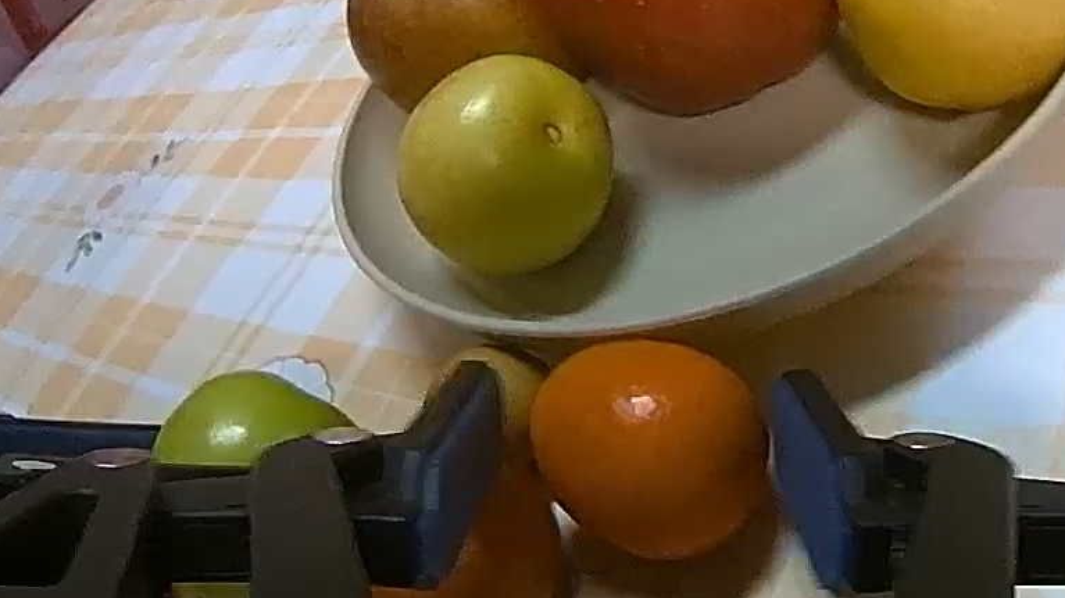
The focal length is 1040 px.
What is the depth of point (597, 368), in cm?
15.7
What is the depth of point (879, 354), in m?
0.185
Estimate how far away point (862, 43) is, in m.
0.209
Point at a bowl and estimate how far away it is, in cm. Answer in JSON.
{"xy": [764, 211], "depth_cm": 22.0}
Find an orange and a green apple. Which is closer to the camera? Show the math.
Orange: pixel (649, 437), depth ≈ 15.0 cm
Green apple: pixel (501, 154), depth ≈ 20.9 cm
Comparison: 15.0 < 20.9
Answer: orange
